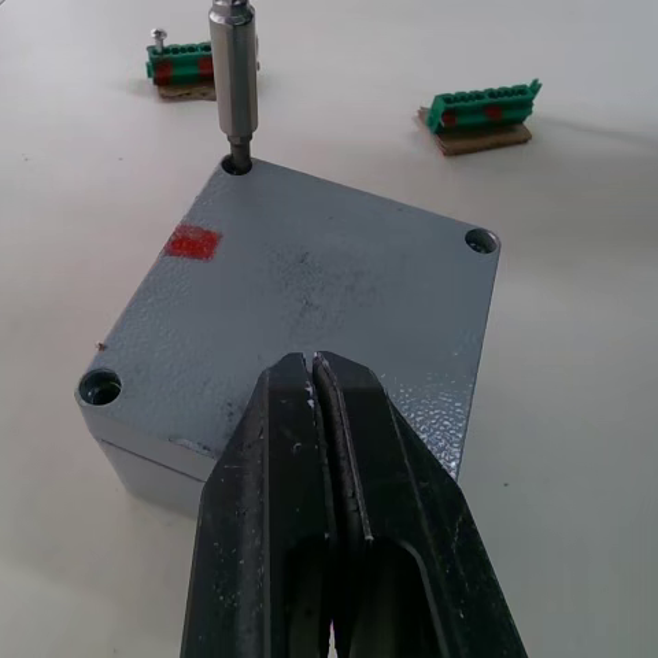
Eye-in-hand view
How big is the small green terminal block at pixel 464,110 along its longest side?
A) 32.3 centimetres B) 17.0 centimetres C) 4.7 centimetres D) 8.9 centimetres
C) 4.7 centimetres
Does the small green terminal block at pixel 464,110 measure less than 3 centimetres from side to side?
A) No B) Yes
B) Yes
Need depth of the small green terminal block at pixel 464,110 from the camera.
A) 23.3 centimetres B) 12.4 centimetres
A) 23.3 centimetres
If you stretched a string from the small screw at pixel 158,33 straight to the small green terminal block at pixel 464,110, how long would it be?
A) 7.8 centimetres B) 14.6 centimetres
B) 14.6 centimetres
